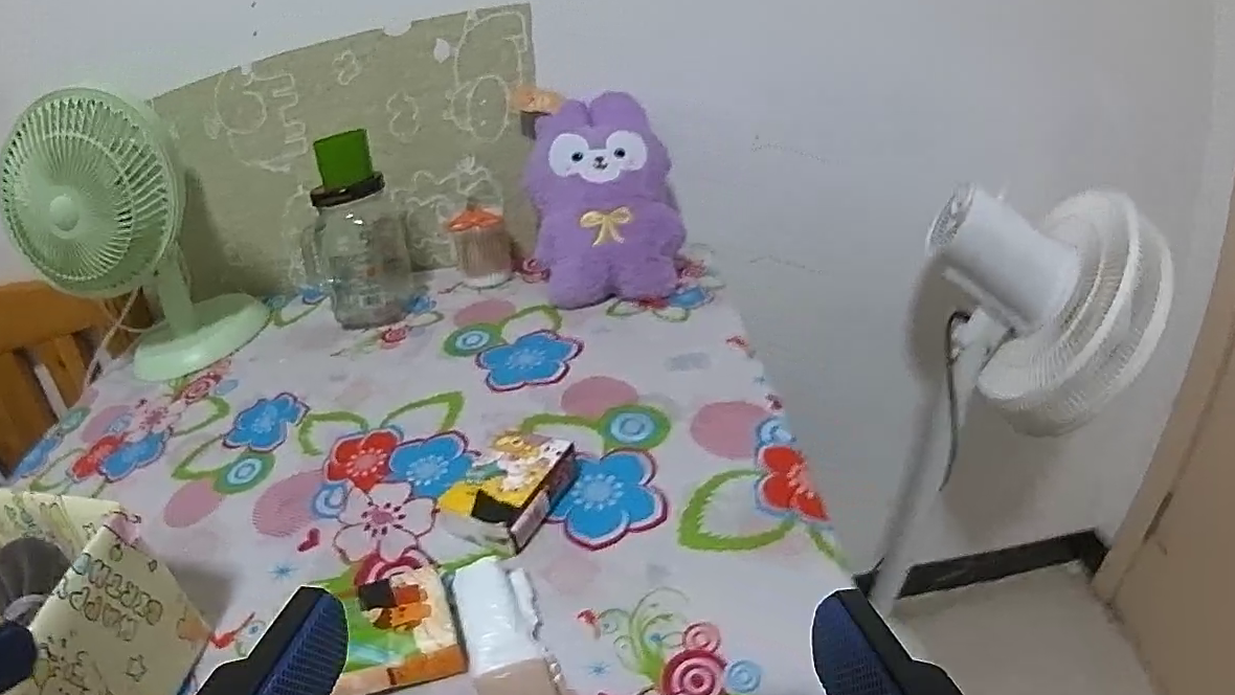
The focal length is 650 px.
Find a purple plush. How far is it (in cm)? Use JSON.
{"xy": [597, 169], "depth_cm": 55.7}
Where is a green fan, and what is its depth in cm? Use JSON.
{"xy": [86, 174], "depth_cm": 41.1}
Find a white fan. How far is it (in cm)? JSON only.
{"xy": [1074, 296], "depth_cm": 49.4}
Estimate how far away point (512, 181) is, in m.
0.666
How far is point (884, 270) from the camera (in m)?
0.718
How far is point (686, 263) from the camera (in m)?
0.646
